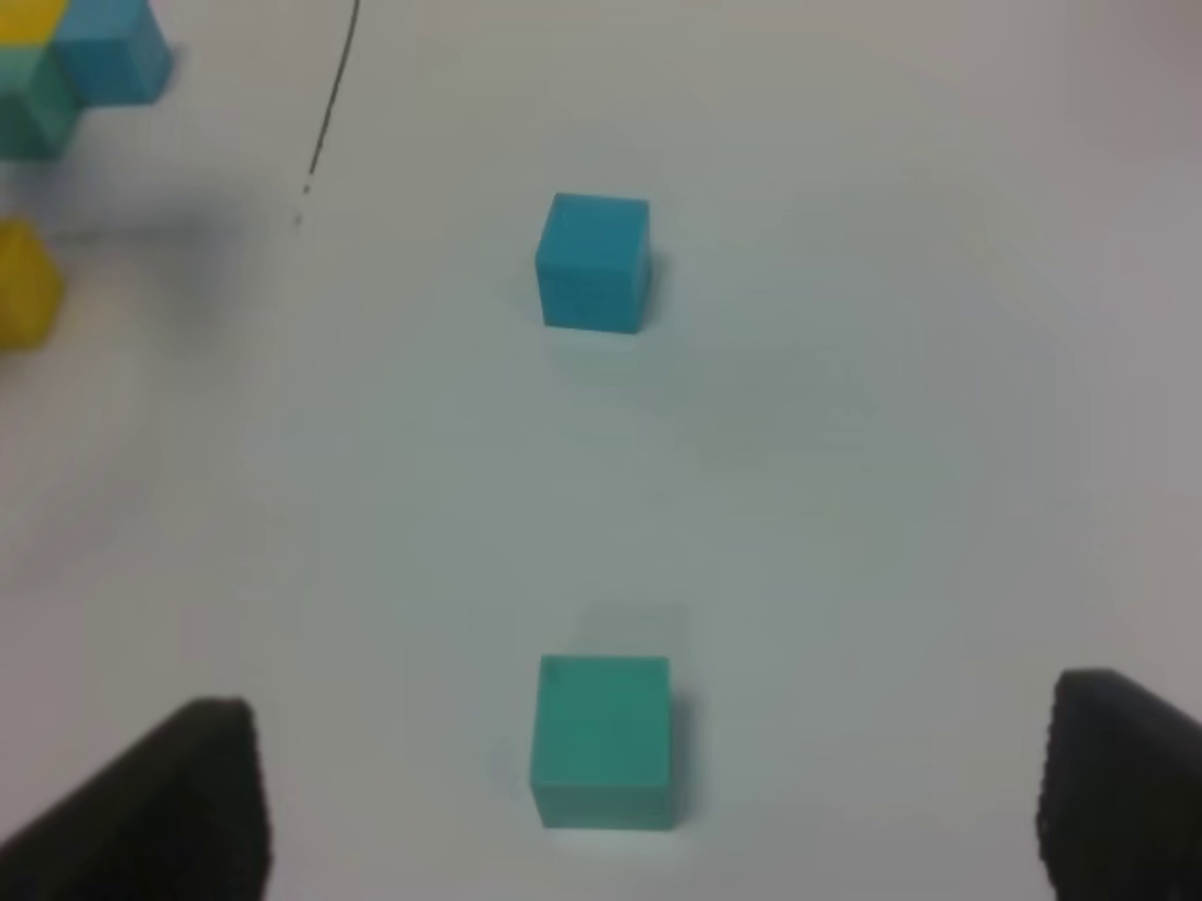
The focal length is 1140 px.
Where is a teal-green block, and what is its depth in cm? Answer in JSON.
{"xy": [601, 740], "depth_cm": 31.3}
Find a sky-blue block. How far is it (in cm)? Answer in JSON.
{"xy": [596, 261], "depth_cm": 42.6}
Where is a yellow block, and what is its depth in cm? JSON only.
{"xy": [23, 284], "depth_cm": 44.3}
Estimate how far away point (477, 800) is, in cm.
33.9
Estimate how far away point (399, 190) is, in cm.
50.8
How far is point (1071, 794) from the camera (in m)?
0.112
